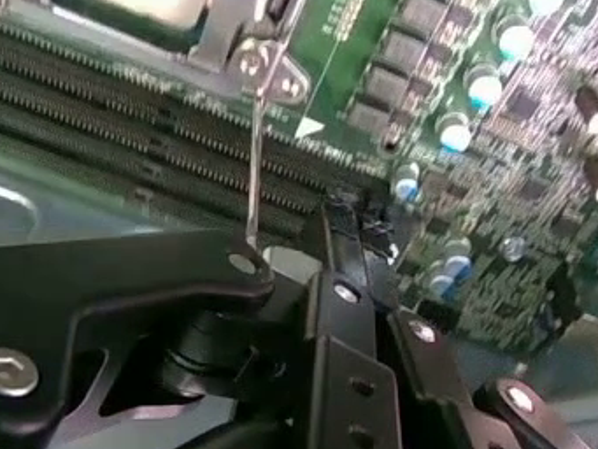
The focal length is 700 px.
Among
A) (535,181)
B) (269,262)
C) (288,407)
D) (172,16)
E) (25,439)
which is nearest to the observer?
(25,439)

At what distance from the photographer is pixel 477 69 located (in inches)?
7.11

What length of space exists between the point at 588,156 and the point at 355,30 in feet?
0.242

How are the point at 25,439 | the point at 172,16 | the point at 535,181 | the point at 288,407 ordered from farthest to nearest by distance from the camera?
the point at 535,181
the point at 172,16
the point at 288,407
the point at 25,439

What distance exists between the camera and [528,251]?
21.6 centimetres

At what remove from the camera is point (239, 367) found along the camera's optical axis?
108 mm

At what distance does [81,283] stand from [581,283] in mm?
167

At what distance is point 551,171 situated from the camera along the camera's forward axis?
0.199 m

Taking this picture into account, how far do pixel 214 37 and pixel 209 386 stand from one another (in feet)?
0.332

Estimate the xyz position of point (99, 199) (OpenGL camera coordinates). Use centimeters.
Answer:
(-6.3, 0.8, -21.9)

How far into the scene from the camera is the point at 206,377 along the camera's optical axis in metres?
0.107

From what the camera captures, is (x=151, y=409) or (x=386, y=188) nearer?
(x=151, y=409)

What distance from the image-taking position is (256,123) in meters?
0.198

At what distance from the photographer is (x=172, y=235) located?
0.358 feet

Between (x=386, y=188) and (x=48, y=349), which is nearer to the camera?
(x=48, y=349)

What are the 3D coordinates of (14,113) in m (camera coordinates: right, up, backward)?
(-0.082, 0.032, -0.202)

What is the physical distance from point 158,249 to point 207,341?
0.053 ft

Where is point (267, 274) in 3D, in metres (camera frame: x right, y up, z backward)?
(-0.005, -0.008, -0.113)

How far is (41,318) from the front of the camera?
7.8 cm

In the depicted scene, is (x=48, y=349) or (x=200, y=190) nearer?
(x=48, y=349)

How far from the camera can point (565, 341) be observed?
0.203 metres

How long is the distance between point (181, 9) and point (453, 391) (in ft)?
0.379

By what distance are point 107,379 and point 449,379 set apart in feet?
0.175
